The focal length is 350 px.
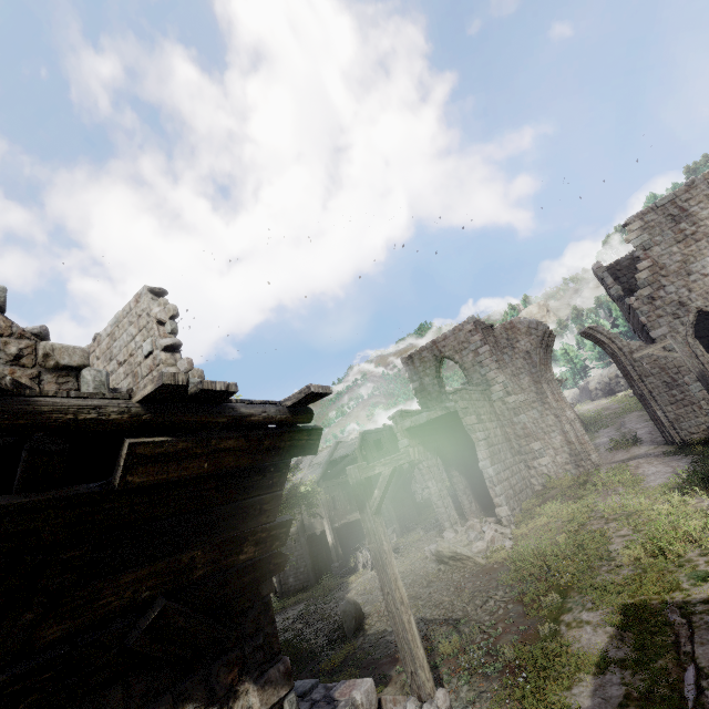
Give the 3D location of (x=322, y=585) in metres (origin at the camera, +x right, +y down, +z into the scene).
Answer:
(-1.74, 12.74, 19.55)

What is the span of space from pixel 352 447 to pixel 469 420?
42.1 feet

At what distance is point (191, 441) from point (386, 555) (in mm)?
4081

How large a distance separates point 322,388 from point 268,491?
171 cm

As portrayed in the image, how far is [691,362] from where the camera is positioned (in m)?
13.0

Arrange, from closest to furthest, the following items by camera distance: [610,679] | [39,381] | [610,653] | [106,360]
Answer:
1. [39,381]
2. [610,679]
3. [610,653]
4. [106,360]

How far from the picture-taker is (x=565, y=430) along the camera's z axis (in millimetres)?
19359

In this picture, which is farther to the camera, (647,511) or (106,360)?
(647,511)

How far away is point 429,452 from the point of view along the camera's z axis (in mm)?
19516

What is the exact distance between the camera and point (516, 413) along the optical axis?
2058 cm

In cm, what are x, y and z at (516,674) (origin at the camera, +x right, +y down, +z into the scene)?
(315, 620, 688)

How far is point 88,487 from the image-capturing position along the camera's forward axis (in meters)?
3.28

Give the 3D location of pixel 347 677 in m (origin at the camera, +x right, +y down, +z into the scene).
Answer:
(-0.19, 8.43, 9.26)

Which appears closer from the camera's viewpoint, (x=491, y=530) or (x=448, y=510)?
(x=491, y=530)

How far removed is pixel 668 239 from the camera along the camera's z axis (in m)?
17.6

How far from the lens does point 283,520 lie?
554 centimetres

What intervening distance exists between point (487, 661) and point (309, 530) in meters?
19.1

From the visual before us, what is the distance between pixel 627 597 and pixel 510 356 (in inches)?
608

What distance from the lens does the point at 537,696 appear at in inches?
241

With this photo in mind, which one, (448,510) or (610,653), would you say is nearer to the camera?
(610,653)

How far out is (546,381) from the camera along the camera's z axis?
20.1 meters

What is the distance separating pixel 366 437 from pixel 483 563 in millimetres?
17123

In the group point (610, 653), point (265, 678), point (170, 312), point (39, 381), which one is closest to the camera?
point (39, 381)
